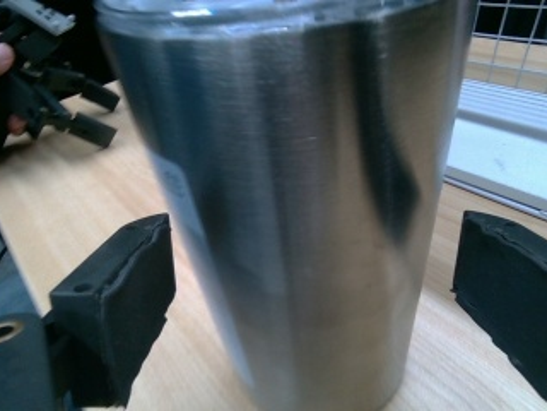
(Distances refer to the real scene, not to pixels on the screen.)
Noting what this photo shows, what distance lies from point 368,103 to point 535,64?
0.475 meters

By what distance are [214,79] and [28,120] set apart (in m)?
0.338

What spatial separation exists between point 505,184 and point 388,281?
19.0 centimetres

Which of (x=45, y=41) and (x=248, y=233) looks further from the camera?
(x=45, y=41)

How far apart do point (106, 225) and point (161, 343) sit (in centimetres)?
12.3

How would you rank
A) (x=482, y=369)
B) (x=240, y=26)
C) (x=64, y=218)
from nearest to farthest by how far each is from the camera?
(x=240, y=26), (x=482, y=369), (x=64, y=218)

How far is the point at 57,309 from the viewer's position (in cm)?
6.4

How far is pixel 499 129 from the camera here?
0.301 meters

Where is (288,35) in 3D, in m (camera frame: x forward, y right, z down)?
(0.067, 0.003, -0.031)

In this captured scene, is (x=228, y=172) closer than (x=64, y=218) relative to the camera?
Yes

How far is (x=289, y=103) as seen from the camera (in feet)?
0.243

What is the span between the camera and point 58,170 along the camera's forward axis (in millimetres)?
356

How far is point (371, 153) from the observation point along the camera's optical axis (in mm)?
83

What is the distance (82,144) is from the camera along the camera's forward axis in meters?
0.392

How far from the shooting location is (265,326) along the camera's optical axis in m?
0.118

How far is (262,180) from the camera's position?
0.085 metres

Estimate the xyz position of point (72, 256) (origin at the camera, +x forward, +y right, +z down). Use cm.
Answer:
(26.4, -14.2, 3.6)

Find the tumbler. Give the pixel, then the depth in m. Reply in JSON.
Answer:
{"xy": [296, 197], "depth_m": 0.086}
